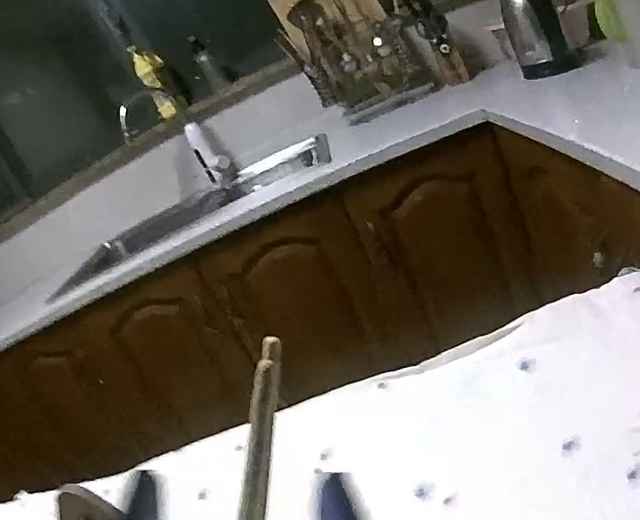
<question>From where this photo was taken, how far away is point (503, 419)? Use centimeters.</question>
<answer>36.3</answer>
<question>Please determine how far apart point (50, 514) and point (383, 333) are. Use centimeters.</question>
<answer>91.4</answer>
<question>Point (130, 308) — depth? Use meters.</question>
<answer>1.222</answer>
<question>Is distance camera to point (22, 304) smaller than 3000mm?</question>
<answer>Yes</answer>
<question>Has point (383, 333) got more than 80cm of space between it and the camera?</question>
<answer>Yes</answer>
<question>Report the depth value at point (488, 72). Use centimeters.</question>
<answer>141.4</answer>
